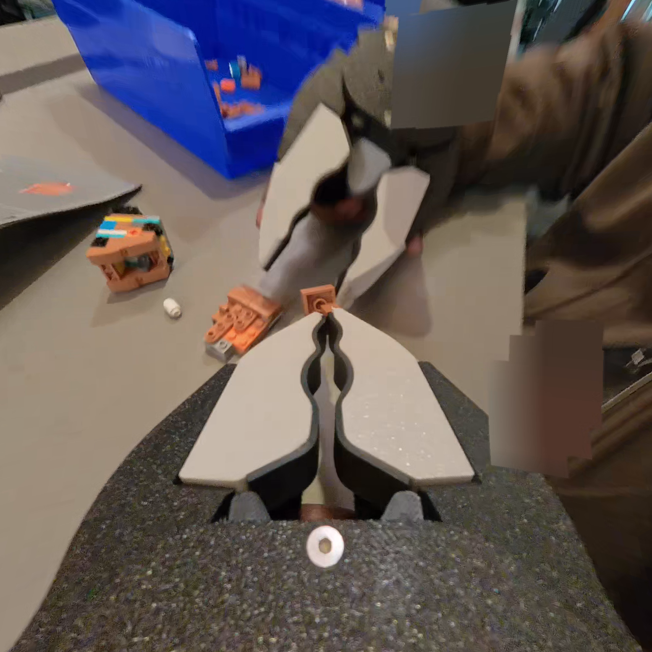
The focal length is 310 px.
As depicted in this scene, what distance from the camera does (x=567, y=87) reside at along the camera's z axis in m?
0.28

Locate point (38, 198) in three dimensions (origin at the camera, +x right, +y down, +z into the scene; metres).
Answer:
(-0.204, -0.090, 0.225)

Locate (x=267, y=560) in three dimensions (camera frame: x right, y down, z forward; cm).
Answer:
(-0.9, 3.7, 4.7)

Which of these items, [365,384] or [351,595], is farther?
[365,384]

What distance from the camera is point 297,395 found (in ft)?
0.27

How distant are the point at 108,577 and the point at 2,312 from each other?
220 millimetres

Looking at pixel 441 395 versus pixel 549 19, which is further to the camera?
pixel 549 19

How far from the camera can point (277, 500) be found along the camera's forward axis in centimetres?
7.1

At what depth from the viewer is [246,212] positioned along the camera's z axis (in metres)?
0.28

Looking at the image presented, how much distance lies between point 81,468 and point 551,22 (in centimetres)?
126.3

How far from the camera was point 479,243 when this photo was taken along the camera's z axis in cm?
28.7

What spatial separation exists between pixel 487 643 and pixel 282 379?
2.61 inches

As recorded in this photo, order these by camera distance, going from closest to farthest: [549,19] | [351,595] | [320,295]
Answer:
[351,595] → [320,295] → [549,19]

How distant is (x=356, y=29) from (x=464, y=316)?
0.32 meters

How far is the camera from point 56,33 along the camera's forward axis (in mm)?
477

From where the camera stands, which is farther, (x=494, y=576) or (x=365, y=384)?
(x=365, y=384)

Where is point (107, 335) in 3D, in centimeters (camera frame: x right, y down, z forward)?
(-13.2, 0.7, 18.9)

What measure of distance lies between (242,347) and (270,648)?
15.3 cm

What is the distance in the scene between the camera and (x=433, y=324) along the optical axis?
0.732 feet

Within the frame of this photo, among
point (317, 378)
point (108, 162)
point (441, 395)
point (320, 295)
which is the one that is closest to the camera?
point (441, 395)

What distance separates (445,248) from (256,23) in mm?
392

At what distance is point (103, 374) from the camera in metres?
0.17

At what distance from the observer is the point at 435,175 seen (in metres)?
0.18
